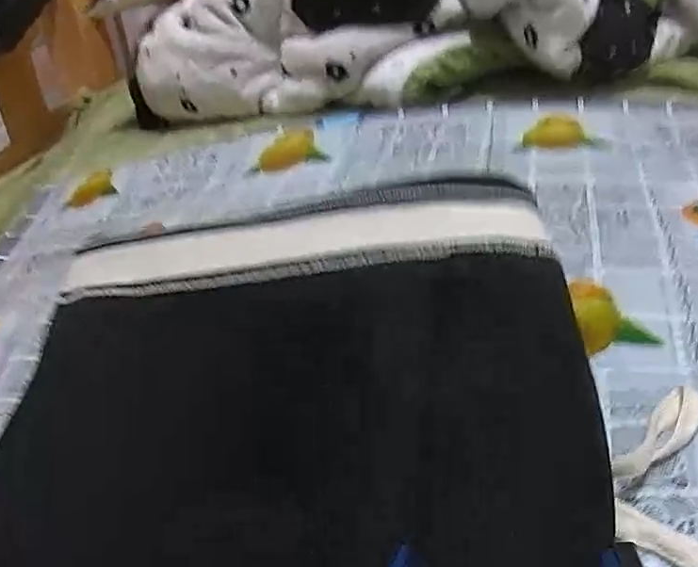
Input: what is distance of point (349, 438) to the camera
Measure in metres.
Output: Approximately 0.210 metres.
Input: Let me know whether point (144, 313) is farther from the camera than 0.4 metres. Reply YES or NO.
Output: NO.
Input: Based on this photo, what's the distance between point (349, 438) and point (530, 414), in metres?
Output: Approximately 0.067 metres.
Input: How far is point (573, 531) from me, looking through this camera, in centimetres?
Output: Approximately 16.4 centimetres.
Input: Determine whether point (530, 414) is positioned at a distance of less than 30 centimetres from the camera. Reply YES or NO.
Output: YES.
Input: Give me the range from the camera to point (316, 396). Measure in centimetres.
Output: Approximately 22.9 centimetres.
